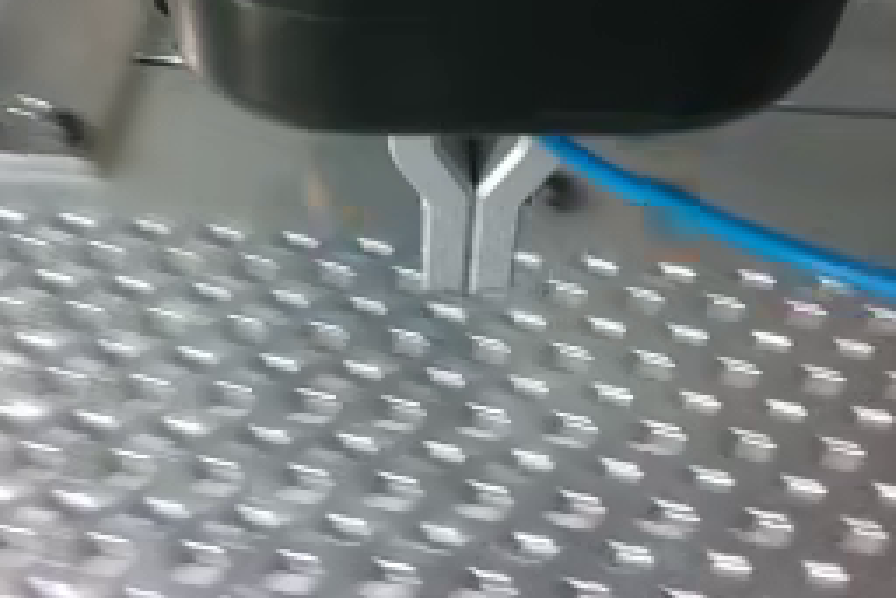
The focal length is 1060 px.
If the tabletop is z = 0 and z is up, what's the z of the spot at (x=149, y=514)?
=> It's 0 mm up.
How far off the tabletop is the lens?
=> The camera is at 216 mm.
